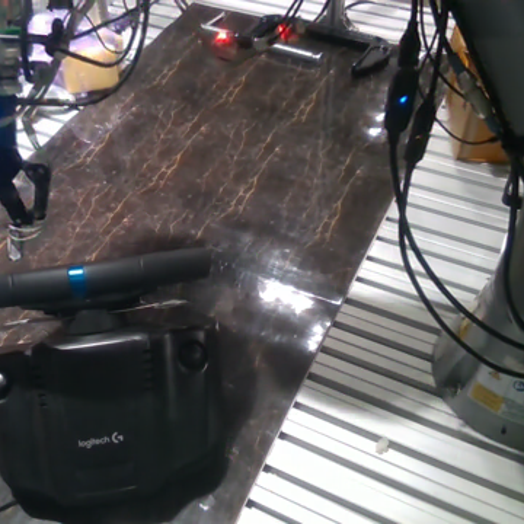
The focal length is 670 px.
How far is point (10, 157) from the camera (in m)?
0.667
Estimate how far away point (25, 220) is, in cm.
69.2
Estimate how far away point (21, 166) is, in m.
0.676
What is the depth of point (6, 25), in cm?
63.9
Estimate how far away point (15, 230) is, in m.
0.691
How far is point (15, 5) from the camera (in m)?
0.617
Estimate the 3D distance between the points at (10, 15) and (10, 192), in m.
0.178
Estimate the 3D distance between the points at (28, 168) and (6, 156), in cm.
2.4
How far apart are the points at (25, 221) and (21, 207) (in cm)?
2.0
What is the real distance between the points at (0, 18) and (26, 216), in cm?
19.2
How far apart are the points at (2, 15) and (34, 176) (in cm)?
15.3
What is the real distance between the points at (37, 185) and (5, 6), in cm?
16.9
